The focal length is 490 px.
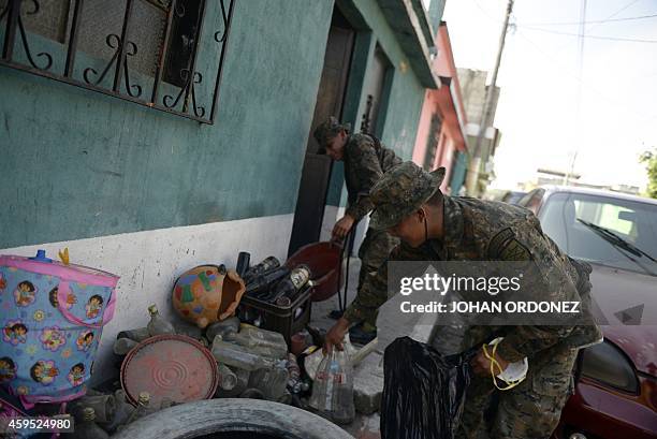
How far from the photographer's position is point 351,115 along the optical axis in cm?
606

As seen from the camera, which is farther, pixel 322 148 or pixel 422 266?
pixel 322 148

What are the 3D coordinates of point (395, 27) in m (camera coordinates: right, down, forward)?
(0.96, -2.74, 7.06)

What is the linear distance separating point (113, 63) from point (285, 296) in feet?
6.28

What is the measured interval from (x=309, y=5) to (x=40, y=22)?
2712 mm

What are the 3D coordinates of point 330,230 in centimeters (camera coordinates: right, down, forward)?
(2, 14, 648)

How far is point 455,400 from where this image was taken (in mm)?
2104

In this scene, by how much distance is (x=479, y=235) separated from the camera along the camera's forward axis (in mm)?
2010

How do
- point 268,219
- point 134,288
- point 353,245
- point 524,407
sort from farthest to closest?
point 353,245 → point 268,219 → point 134,288 → point 524,407

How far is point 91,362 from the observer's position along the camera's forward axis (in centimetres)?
206

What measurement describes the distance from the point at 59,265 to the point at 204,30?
1.64 metres

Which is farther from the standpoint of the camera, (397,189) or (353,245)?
(353,245)

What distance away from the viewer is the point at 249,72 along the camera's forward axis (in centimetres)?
351

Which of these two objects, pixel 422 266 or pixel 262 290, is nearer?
pixel 422 266

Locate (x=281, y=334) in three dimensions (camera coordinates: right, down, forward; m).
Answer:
(-0.32, 0.78, 3.34)

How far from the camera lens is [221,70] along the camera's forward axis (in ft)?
9.77

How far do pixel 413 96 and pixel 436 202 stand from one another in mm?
8124

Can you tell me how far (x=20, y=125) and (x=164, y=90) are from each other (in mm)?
925

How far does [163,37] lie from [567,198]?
3437 millimetres

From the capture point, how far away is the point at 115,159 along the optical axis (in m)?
2.39

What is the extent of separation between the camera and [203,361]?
8.56 feet

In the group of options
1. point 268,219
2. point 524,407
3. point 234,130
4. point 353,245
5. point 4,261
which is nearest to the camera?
point 4,261

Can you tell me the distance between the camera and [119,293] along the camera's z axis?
2.66 metres
